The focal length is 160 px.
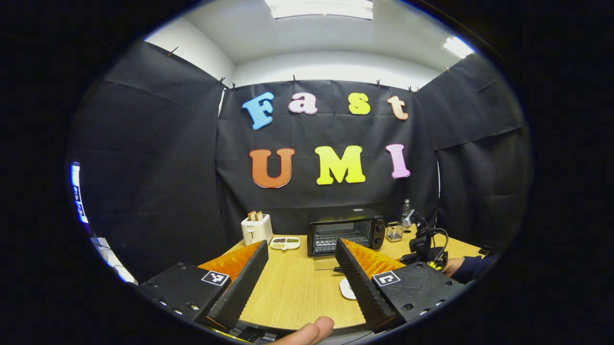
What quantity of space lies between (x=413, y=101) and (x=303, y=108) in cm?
102.9

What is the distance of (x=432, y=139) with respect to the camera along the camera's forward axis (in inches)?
34.93

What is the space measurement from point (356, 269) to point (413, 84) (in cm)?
193.5

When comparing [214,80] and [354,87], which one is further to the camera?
[354,87]

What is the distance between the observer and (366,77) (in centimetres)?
116.2

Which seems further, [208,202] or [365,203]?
[365,203]

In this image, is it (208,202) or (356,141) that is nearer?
(208,202)

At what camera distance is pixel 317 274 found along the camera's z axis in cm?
42.7

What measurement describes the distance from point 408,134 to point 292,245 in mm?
1184

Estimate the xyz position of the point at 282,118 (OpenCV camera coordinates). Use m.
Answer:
(-0.167, -0.477, 1.047)

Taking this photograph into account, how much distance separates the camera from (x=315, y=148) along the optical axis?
102.7cm

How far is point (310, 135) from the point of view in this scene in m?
1.037

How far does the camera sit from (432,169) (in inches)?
34.38

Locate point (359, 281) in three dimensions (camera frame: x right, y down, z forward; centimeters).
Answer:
(3.6, 7.8, 7.3)

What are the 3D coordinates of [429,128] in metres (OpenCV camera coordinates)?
(1.043, -0.454, 0.912)

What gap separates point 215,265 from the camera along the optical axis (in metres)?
0.079

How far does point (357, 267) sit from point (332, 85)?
4.646 ft

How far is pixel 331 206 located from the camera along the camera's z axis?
3.206 ft

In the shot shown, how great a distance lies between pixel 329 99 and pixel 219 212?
124.9 centimetres

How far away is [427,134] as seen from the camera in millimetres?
919

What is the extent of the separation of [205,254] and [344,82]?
1861 millimetres
